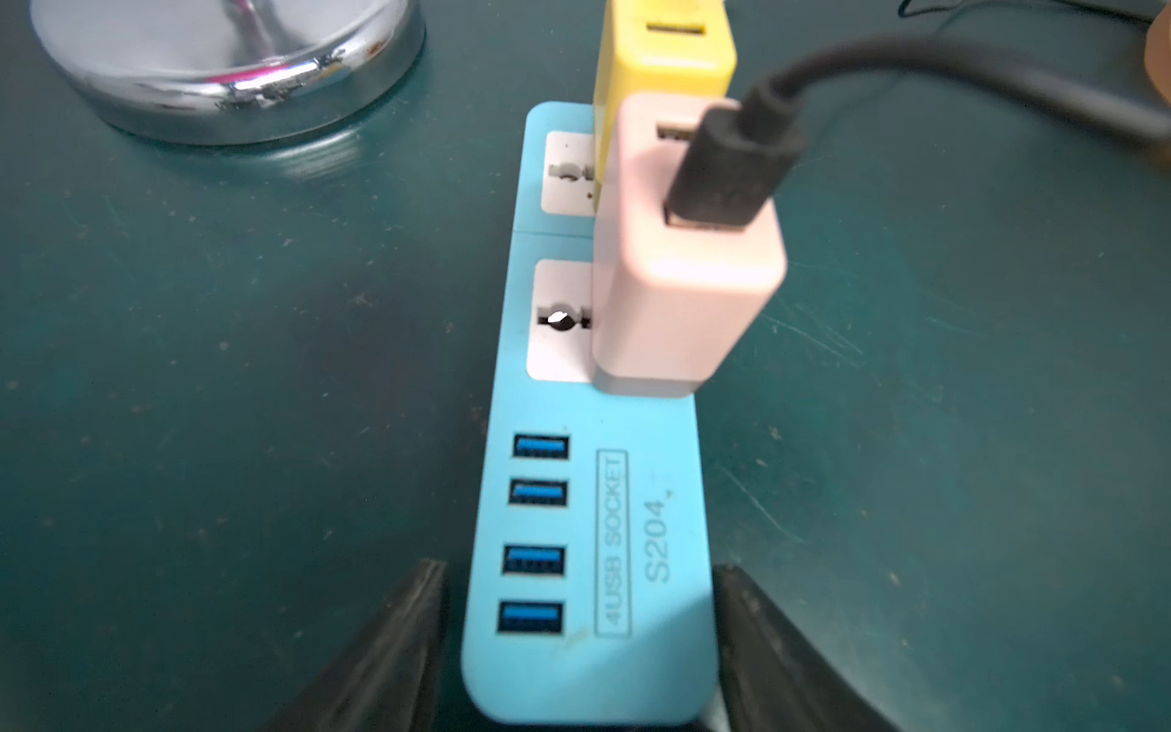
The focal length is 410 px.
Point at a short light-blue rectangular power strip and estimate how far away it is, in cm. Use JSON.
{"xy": [591, 618], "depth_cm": 7.6}
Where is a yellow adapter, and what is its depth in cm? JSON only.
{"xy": [668, 49], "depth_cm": 8.4}
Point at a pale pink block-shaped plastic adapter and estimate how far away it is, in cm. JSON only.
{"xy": [685, 285], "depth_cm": 6.3}
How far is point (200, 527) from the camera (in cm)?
10.4
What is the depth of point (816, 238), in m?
0.16
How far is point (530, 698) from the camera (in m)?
0.07
